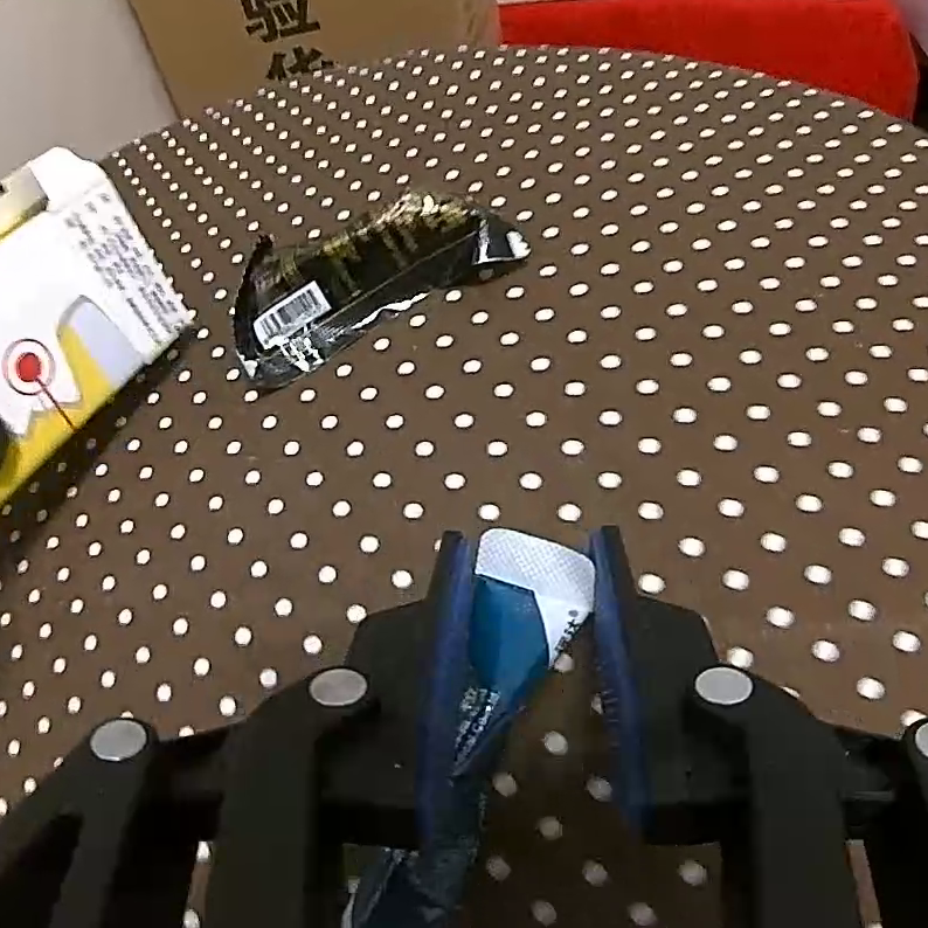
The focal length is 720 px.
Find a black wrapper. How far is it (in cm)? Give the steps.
Pixel: (364, 288)
Edge pixels: (235, 332), (475, 206)
Size in pixels = sqrt((475 - 235)^2 + (332 - 206)^2) = 271 px
Physical size: about 7.6 cm
Distance from the camera = focal length * physical size / size in pixels = 720 * 7.6 / 271 = 20.2 cm
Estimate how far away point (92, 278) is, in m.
0.17
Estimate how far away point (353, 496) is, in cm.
16.3
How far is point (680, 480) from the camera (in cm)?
15.5
